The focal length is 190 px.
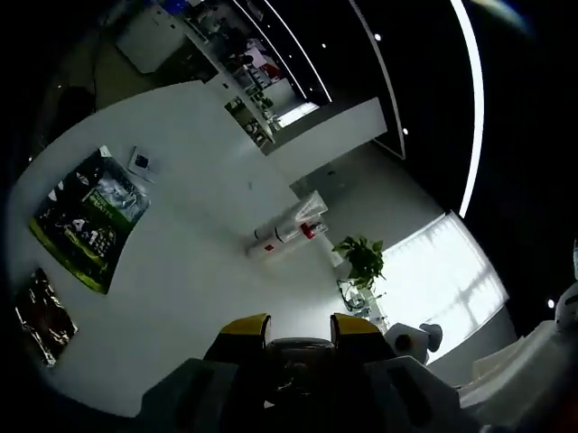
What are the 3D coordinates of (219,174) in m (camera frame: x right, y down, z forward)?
(-0.198, -0.135, 0.443)

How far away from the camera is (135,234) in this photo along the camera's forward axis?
16.0cm

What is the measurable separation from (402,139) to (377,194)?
1.11 m

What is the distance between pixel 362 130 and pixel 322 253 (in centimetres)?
254.9

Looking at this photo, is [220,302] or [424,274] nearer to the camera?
[220,302]

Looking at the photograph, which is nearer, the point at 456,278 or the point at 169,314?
the point at 169,314

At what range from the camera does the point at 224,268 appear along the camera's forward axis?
292 millimetres

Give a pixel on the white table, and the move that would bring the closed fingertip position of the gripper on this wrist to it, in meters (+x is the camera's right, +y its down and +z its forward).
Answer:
(181, 270), offset (-0.146, 0.004, 0.083)

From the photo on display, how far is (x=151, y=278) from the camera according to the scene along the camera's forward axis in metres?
0.16

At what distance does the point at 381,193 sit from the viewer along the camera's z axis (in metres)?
3.07

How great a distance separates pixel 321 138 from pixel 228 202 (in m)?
2.73

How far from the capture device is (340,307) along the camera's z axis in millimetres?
876

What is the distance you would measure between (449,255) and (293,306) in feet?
9.46

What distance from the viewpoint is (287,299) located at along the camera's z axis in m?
0.43

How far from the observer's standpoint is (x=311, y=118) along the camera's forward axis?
108.63 inches

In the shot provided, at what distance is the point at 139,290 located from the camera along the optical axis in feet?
0.45

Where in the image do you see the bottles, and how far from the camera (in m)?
(287, 231), 0.368 m

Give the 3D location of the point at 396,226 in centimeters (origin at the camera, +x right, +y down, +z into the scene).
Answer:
(156.9, -1.3, 273.4)

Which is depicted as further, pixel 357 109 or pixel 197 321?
pixel 357 109
